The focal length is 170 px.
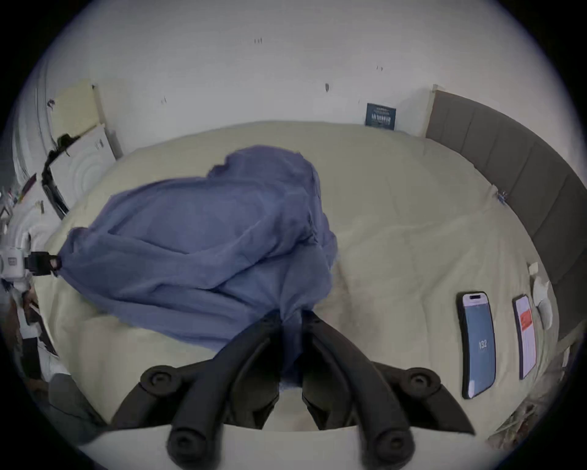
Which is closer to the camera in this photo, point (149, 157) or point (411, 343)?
point (411, 343)

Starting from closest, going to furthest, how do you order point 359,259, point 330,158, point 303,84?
point 359,259 → point 330,158 → point 303,84

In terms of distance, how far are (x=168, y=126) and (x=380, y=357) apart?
140.0 centimetres

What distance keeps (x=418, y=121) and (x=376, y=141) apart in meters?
0.582

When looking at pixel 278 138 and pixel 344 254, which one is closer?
pixel 344 254

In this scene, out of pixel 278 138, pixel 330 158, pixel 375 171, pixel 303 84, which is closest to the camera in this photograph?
pixel 375 171

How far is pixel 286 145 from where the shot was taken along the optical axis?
1.524 feet

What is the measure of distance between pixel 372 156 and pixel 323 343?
1.556ft

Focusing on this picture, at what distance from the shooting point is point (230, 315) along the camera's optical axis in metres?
0.134

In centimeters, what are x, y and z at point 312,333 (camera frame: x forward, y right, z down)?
(7.6, 0.9, 4.8)

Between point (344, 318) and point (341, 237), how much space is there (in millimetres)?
106

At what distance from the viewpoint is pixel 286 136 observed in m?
0.542

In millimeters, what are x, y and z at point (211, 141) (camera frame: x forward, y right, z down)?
(580, -328, -374)

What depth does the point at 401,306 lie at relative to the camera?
0.519 ft

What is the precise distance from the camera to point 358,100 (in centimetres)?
69.6

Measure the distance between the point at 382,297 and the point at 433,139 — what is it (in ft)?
3.119

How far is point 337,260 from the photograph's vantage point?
202mm

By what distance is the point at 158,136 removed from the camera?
834 millimetres

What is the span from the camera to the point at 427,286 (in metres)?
0.168

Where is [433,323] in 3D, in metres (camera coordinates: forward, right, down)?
(0.138, 0.159, 0.101)

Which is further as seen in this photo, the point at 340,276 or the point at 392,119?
the point at 392,119

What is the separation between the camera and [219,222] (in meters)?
0.182

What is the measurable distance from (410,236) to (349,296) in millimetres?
137
